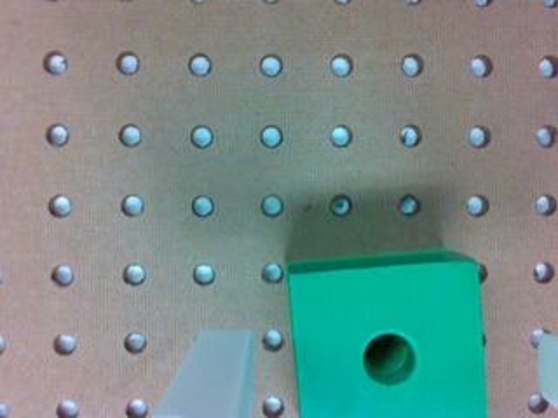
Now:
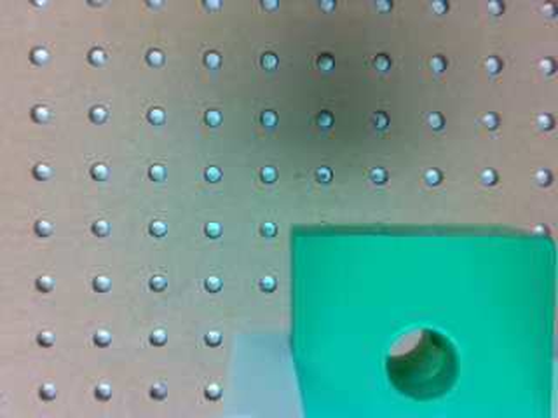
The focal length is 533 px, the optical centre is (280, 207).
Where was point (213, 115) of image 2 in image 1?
[202, 134]
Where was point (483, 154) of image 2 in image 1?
[538, 177]
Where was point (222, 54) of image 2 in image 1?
[212, 58]
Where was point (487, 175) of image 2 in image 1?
[542, 202]
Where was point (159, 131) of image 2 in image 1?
[134, 154]
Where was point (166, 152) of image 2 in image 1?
[144, 180]
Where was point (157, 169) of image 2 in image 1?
[133, 202]
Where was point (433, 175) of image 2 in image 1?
[476, 203]
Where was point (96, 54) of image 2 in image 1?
[55, 61]
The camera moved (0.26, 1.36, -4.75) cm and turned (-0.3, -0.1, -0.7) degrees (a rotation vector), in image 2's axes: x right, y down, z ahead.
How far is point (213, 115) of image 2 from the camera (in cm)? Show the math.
Match in image 1: (202, 134)
Lens distortion: small
Without the rotation = (202, 134) rotated by (0.3, 0.1, 0.7) degrees = (204, 130)
Disparity in y = 130 - 115 = 15 px
Pixels from centre = 130 - 207 = -77 px
Depth = (focal length × move down - pixels from centre × move ahead) / disparity = (533 × 1.36 - (-77) × (-4.75)) / 15 = (724.88 - 365.75) / 15 = 359.13 / 15 = 23.9 cm
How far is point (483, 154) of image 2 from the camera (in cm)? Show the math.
Match in image 1: (538, 177)
Lens distortion: small
Without the rotation = (538, 177) rotated by (0.3, 0.1, 0.7) degrees = (540, 177)
Disparity in x = 540 - 483 = 57 px
Pixels from centre = 540 - 280 = 260 px
Depth = (focal length × move right - pixels from centre × move ahead) / disparity = (533 × 0.26 - 260 × (-4.75)) / 57 = (138.58 - (-1235)) / 57 = 1373.58 / 57 = 24.1 cm
